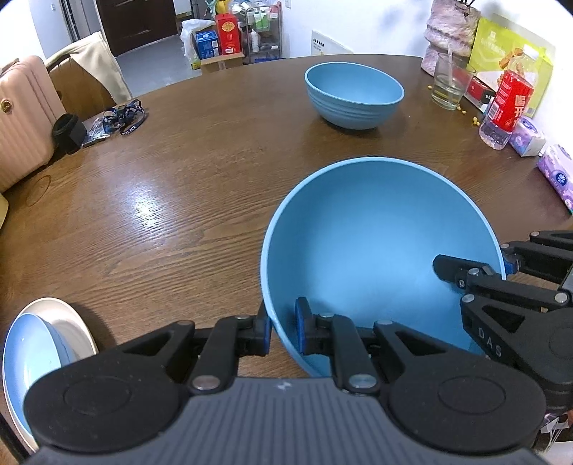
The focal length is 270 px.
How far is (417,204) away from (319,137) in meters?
0.237

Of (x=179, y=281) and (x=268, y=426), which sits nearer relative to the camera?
(x=268, y=426)

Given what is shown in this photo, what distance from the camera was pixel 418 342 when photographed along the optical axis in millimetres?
80

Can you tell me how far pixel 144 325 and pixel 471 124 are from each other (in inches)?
26.03

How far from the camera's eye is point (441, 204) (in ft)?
0.557

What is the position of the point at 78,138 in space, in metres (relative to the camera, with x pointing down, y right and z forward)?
(-0.202, -0.422, 0.392)

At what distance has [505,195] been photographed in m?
0.326

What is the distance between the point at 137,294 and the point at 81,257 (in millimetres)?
116

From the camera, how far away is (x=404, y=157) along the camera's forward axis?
14.14 inches

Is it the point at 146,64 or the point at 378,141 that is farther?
the point at 146,64

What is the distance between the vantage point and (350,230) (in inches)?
8.02

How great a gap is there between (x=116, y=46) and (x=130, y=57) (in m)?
0.625

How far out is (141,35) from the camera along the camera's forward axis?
9.787 ft

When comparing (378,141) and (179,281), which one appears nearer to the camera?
(179,281)

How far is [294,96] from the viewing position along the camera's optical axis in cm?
44.7

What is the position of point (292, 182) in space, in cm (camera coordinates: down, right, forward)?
(-6.9, 0.8, 33.0)

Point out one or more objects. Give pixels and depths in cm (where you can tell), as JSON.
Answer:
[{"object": "brown wooden table", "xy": [161, 221], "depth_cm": 30.2}, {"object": "red-labelled bottle", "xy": [508, 104]}, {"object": "large blue bowl", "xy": [376, 243], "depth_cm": 20.6}, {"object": "glass", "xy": [449, 83]}, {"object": "white plate", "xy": [67, 322], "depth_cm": 21.8}]

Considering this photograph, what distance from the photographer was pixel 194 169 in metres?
0.347
